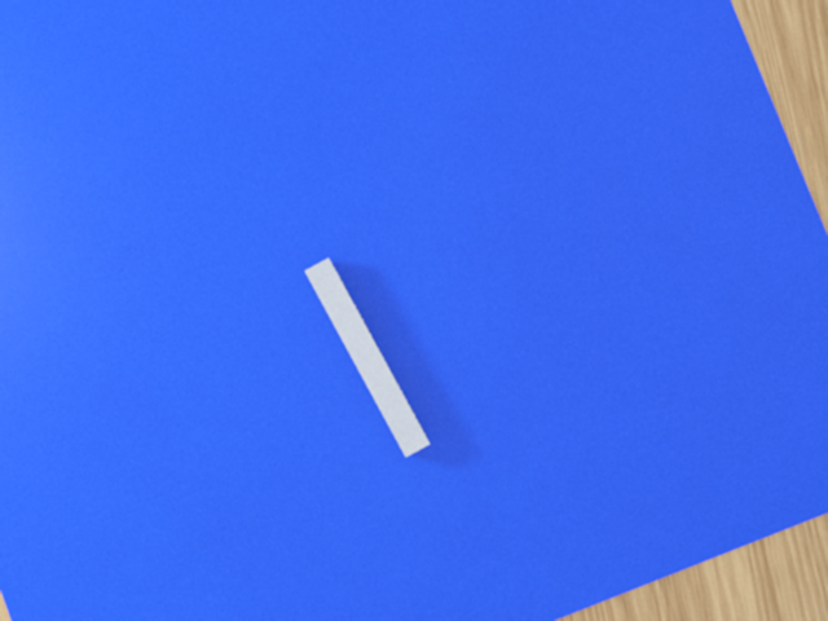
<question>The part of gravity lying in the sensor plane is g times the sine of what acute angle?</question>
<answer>3 degrees</answer>
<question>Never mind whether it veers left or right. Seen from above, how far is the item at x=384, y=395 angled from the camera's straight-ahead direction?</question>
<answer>27 degrees</answer>
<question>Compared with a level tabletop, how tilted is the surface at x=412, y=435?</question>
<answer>0 degrees</answer>
